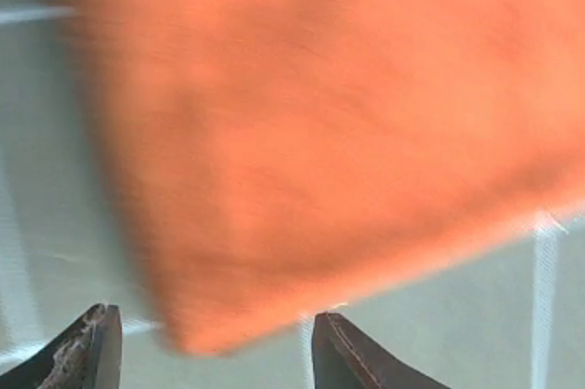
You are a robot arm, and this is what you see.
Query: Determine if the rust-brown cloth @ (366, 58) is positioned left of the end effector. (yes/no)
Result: no
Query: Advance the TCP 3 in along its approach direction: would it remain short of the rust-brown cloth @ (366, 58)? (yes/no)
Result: yes
